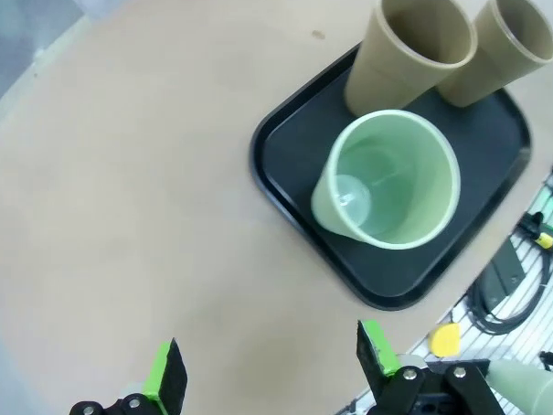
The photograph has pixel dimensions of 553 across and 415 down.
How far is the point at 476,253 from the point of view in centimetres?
35.1

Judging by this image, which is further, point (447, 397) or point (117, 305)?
point (117, 305)

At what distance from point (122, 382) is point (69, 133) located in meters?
0.305

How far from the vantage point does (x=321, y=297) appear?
0.345m

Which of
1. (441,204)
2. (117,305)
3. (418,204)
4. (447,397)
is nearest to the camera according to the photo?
(447,397)

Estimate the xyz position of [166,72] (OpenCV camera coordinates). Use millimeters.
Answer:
(-127, -157, 349)

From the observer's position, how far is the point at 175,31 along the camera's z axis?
0.352 meters

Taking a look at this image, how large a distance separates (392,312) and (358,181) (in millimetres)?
152

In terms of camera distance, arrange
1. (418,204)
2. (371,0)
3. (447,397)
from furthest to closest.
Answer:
(371,0) → (418,204) → (447,397)

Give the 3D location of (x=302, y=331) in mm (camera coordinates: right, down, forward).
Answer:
(28, 134, 342)

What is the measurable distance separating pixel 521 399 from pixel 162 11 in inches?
30.73

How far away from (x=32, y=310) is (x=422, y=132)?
0.462 meters

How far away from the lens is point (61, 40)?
34.7 centimetres

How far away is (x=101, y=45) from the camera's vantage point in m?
0.347

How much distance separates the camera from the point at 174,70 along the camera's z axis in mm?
350

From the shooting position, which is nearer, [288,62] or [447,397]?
[447,397]

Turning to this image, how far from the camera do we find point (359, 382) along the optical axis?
0.341 meters

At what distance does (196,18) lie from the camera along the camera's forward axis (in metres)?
0.354

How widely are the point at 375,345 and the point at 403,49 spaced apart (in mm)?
186

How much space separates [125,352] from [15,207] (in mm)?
232

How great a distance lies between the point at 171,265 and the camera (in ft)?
1.113

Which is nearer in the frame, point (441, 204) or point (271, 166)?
point (441, 204)

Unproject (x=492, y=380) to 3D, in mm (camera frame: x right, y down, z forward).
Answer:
(403, 322, 465)
